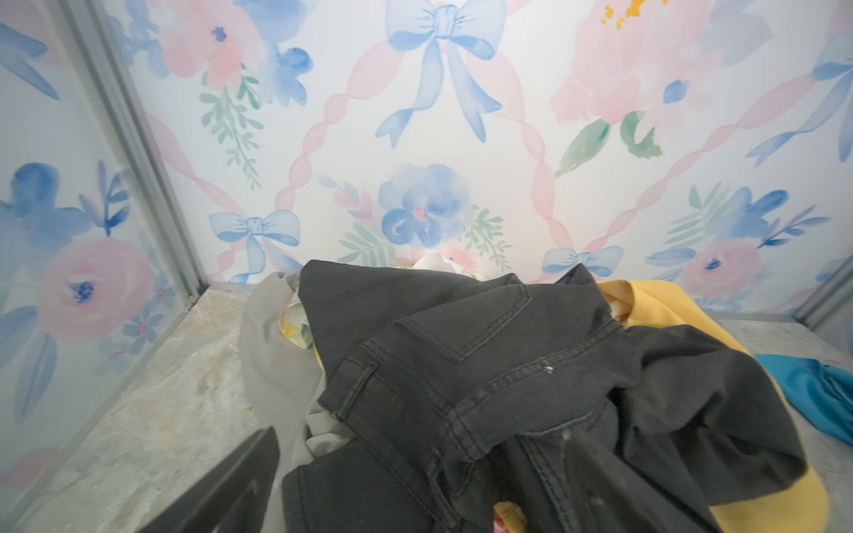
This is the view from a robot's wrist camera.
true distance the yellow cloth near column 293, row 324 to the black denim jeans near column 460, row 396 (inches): 12.0
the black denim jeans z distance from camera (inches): 8.6
